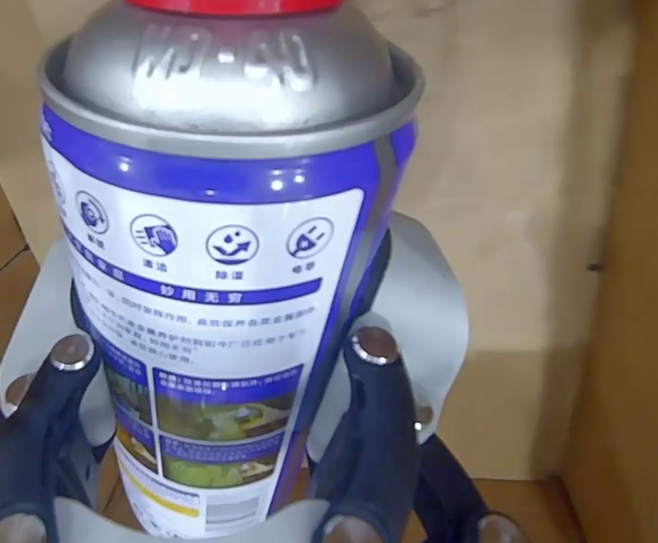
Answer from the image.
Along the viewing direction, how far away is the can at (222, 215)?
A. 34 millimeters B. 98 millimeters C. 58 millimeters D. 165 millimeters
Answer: C.
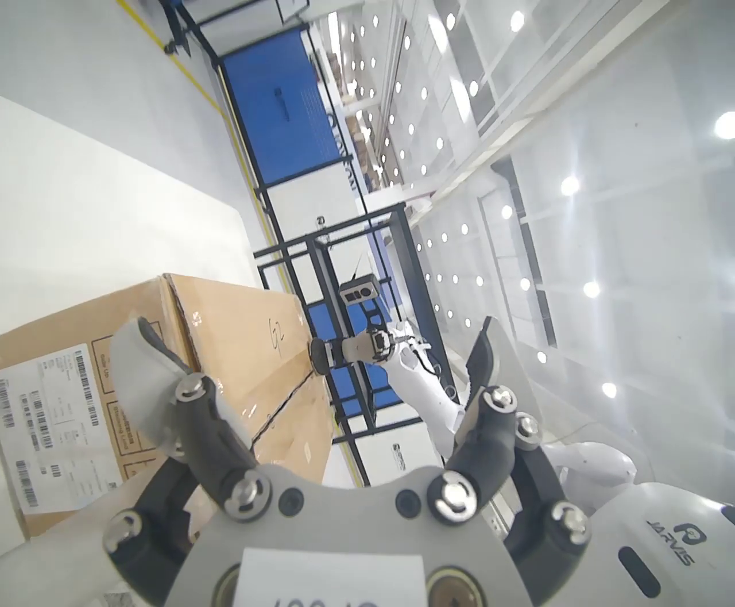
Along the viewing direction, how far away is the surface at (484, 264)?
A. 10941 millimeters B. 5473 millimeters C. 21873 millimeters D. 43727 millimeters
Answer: B.
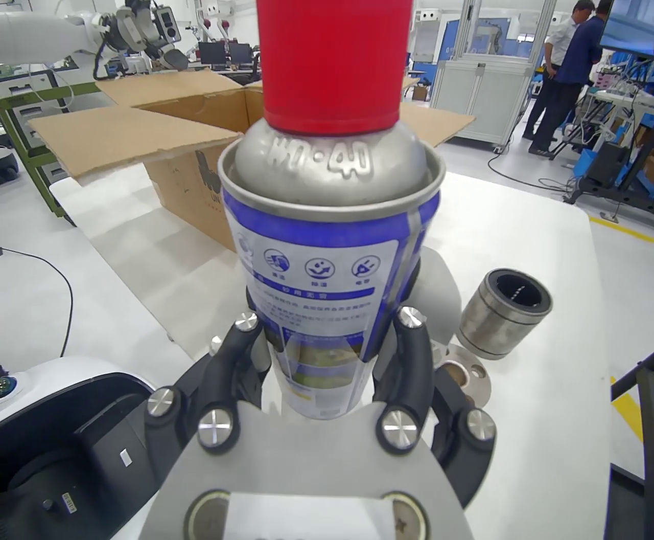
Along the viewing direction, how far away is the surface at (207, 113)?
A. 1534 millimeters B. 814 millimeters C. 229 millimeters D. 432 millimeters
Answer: D.
